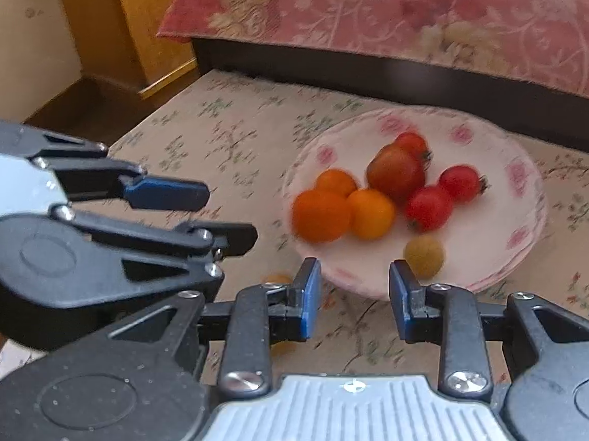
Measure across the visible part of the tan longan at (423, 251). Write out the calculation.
Physical span ≈ 2.6 cm
Edges: (414, 236), (437, 273)
Span in the image = √((437 − 414)² + (273 − 236)²) = 44 px
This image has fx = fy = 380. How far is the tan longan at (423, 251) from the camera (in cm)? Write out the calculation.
Distance from the camera = focal length × physical span / span in the image = 380 × 2.6 / 44 = 22.5 cm
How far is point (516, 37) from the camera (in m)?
0.29
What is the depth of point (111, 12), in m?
0.68
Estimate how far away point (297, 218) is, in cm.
23.4
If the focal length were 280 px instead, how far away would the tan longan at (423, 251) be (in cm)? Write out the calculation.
Distance from the camera = focal length × physical span / span in the image = 280 × 2.6 / 44 = 16.5 cm
